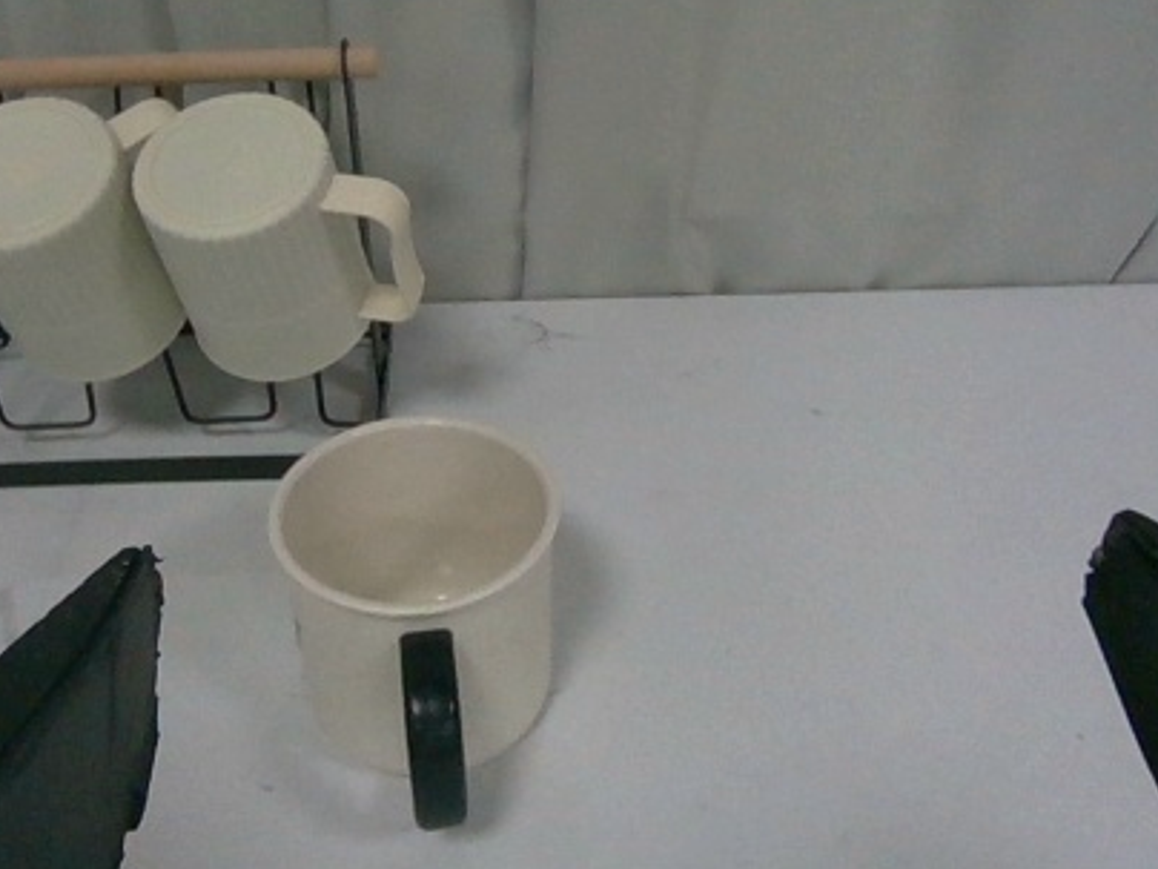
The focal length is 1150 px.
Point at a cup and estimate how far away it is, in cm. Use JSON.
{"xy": [411, 529], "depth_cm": 43.5}
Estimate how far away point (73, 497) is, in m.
0.510
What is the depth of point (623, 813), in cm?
36.8
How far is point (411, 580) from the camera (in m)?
0.453
